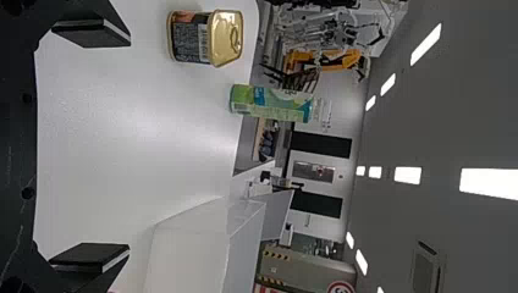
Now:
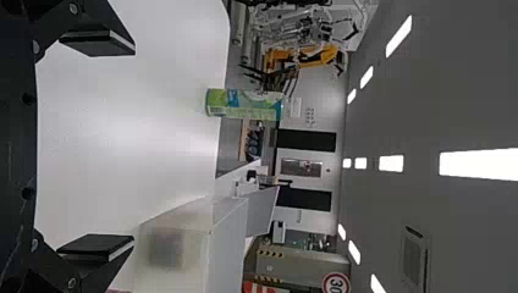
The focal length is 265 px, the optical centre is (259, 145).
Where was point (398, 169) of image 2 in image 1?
[415, 181]
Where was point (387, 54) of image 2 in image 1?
[412, 62]
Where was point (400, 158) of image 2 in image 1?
[417, 170]
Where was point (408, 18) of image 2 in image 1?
[437, 27]
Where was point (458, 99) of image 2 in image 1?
[486, 114]
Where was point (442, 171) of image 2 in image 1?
[462, 187]
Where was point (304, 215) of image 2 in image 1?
[313, 220]
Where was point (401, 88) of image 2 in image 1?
[424, 98]
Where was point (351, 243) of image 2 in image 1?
[359, 252]
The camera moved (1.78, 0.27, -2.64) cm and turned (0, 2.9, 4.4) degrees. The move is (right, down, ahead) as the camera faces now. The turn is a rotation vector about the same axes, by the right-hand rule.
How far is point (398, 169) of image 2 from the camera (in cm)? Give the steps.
Same point in image 1: (415, 181)
Lens distortion: small
Corrected for the turn = (415, 181) rotated by (0, -2.9, -4.4) degrees = (400, 169)
Shift in x = 400 - 398 = 2 px, too small to triangulate
Depth ≈ 455.4 cm
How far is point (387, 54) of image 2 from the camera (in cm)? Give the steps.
Same point in image 1: (412, 62)
Lens distortion: small
Corrected for the turn = (412, 62) rotated by (0, -2.9, -4.4) degrees = (388, 54)
Shift in x = 388 - 387 = 1 px, too small to triangulate
Depth ≈ 571.5 cm
